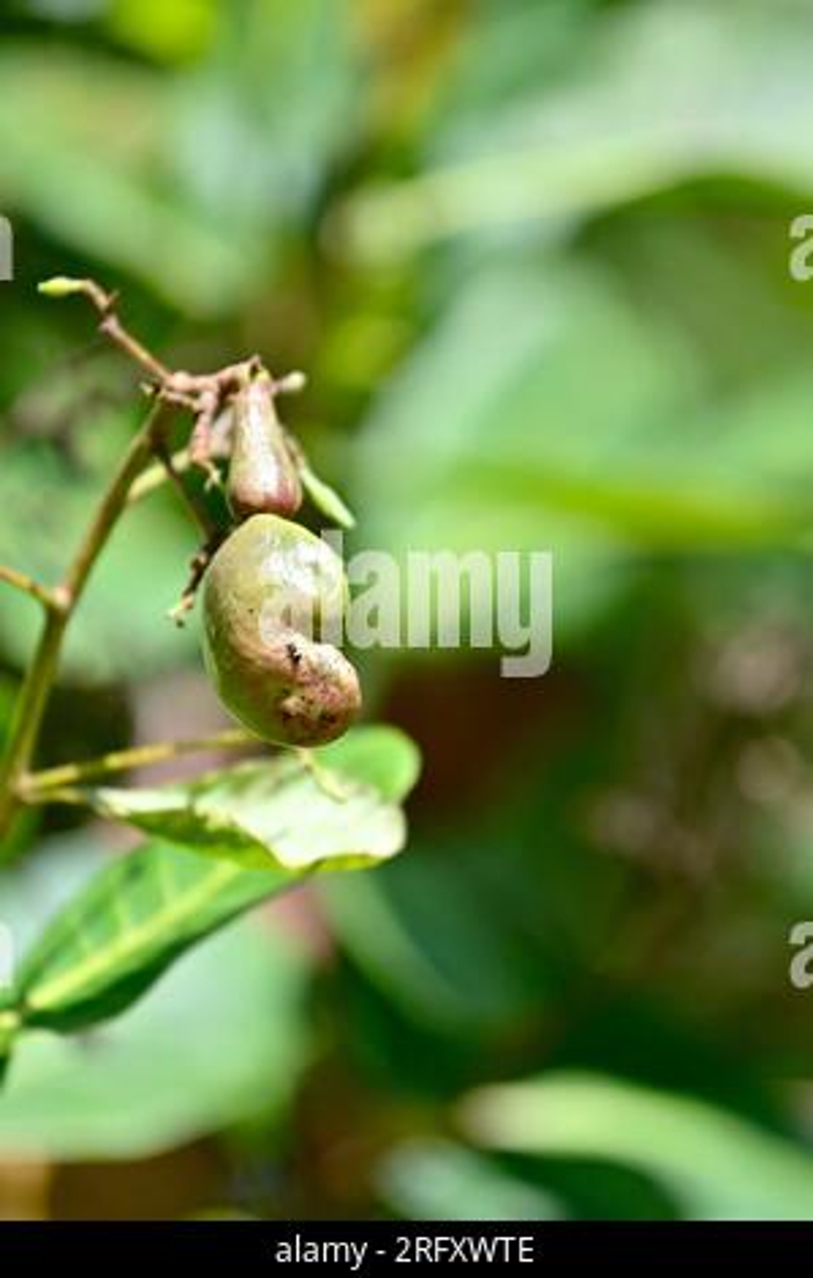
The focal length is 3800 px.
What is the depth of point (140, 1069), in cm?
83.8
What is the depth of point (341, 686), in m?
0.548
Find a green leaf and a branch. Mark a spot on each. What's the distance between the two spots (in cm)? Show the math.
Green leaf: pixel (284, 806), depth ≈ 61.6 cm
Branch: pixel (126, 762), depth ≈ 61.8 cm
Offset in the image plane ≈ 2.7 cm
Depth offset = 61.8 − 61.6 = 0.2 cm
Total distance = √(offset in the image plane² + depth offset²) = √(2.7² + 0.2²) = 2.7 cm
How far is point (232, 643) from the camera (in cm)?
54.9
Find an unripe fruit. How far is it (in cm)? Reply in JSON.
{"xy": [278, 632], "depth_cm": 54.6}
